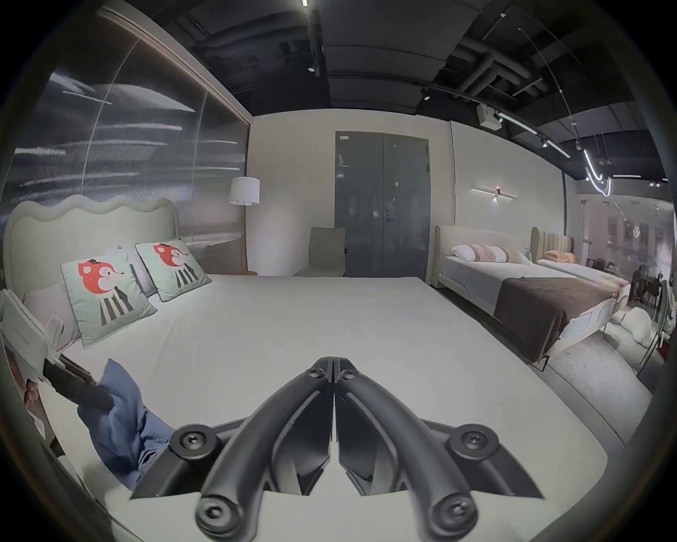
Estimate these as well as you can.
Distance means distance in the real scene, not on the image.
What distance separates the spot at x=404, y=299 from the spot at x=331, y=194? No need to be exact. 222 cm
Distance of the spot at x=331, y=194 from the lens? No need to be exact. 274 cm
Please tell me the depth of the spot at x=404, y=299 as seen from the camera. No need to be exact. 95 cm
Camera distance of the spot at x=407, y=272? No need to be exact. 298 cm
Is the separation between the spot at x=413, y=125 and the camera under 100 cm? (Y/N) N
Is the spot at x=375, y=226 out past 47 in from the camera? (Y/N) Y
